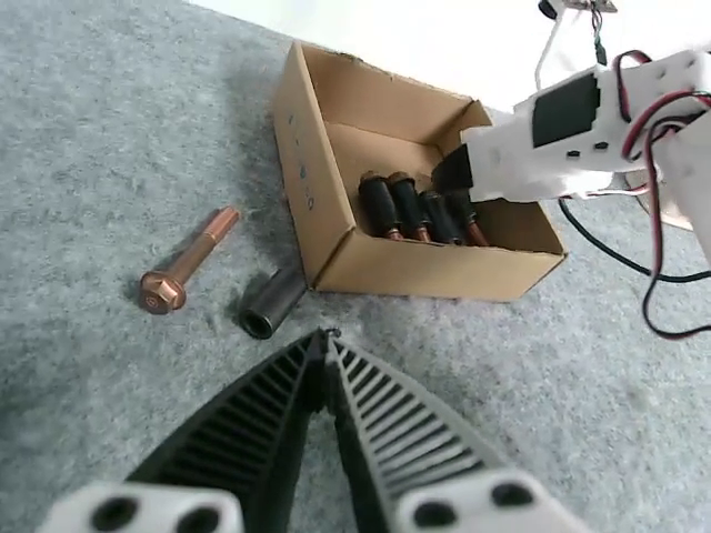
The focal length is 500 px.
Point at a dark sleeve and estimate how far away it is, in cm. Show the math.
Pixel: (272, 305)
Edges: (246, 331), (304, 273)
Size in the image = √((304 - 246)² + (331 - 273)²) = 82 px
Actual size ≈ 4.1 cm
Depth = focal length × actual size / size in the image = 500 × 4.1 / 82 = 25.0 cm
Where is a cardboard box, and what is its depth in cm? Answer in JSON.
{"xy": [444, 272], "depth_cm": 27.8}
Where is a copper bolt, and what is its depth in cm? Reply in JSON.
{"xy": [189, 261], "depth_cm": 23.1}
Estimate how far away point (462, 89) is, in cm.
49.6
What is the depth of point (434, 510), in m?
0.07
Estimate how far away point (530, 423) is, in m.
0.27
